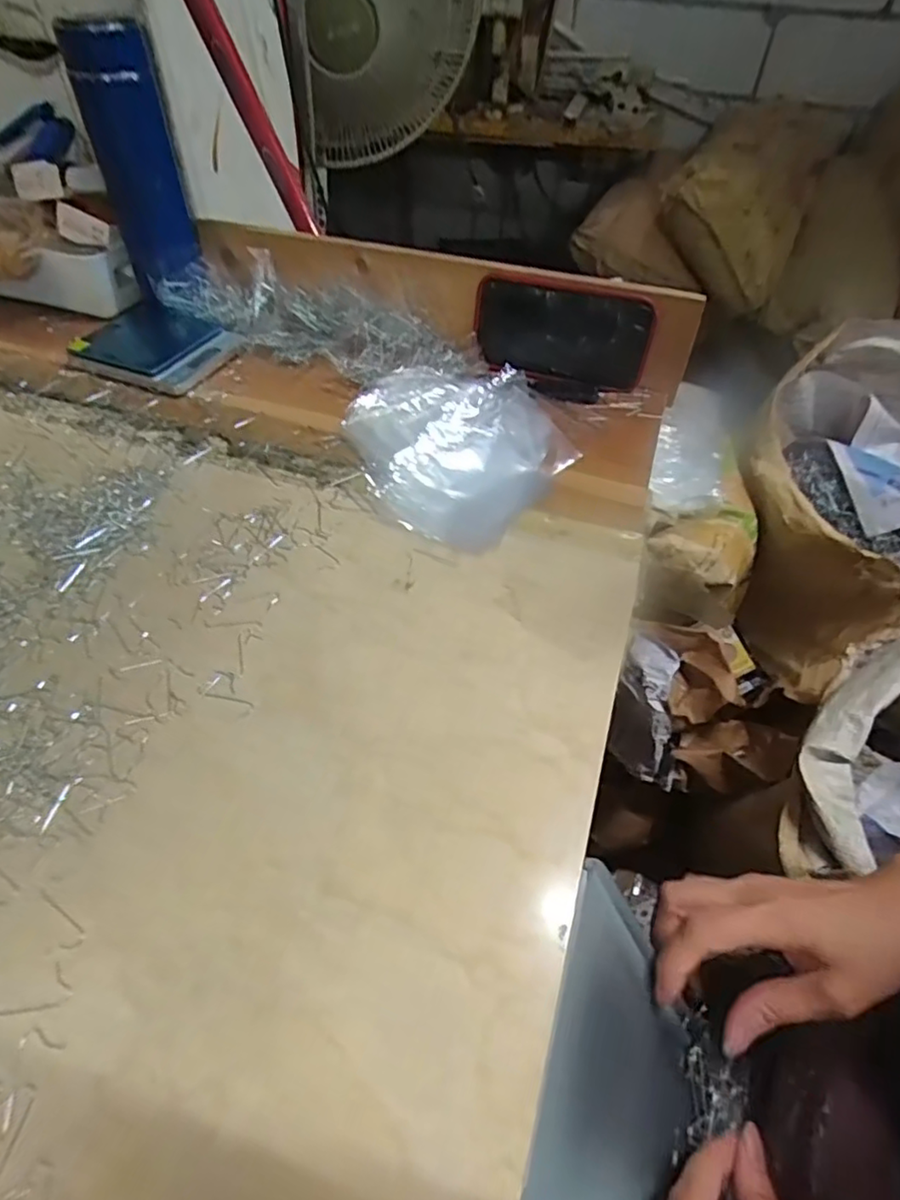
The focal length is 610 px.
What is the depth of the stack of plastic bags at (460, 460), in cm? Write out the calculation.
Opposite edges: (380, 379), (501, 538)
True size ≈ 15.8 cm
Size in pixels = sqrt((501 - 380)^2 + (538 - 379)^2) = 200 px
Distance = focal length * true size / size in pixels = 610 * 15.8 / 200 = 48.2 cm
